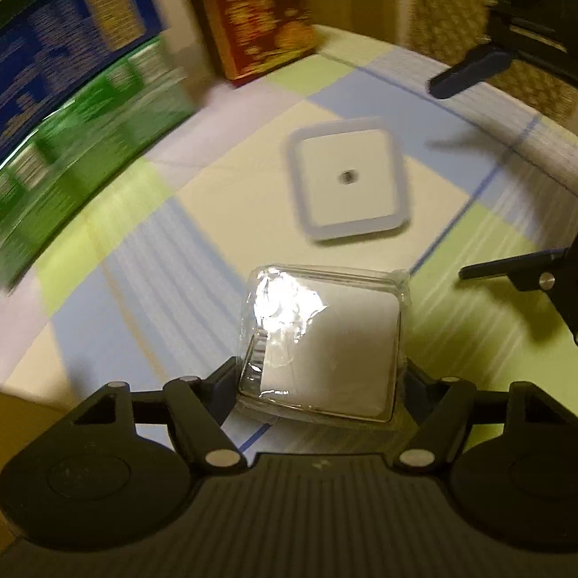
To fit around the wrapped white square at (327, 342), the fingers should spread 69 mm.
